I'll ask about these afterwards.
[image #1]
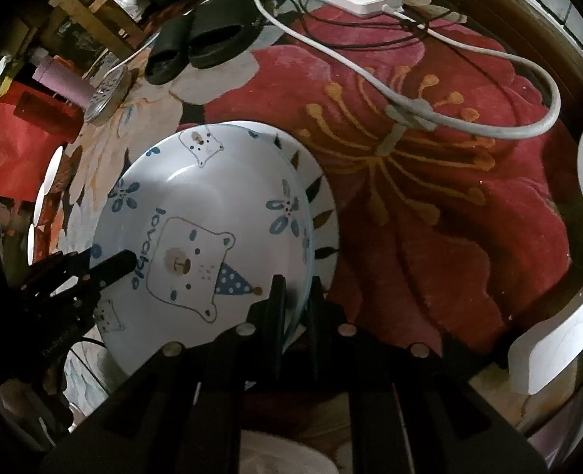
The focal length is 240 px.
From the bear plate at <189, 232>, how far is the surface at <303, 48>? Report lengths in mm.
236
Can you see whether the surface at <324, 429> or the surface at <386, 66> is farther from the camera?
surface at <386, 66>
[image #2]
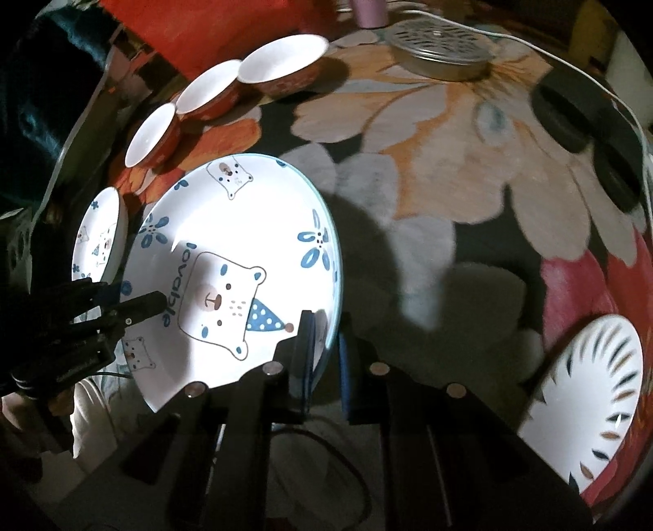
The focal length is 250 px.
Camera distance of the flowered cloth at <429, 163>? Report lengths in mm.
196
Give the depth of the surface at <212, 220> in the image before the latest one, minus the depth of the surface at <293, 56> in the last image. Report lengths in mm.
-84
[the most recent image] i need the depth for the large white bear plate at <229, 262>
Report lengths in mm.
166
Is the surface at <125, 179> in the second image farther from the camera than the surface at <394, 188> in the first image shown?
Yep
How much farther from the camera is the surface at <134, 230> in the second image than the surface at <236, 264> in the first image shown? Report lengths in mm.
130
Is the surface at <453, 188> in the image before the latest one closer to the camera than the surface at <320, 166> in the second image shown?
Yep
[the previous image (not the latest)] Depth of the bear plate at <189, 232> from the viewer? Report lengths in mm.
167
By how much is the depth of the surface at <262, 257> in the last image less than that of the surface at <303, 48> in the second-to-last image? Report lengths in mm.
55
